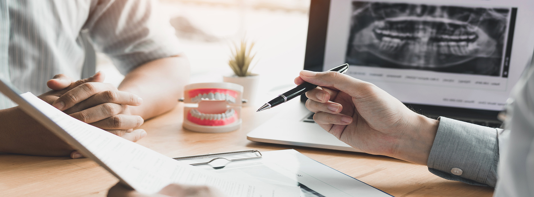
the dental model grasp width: 0.088 m
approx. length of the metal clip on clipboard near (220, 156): 0.104 m
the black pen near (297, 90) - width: 0.010 m
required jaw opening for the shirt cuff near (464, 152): 0.071 m
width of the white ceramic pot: 0.066 m
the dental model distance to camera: 0.620 m
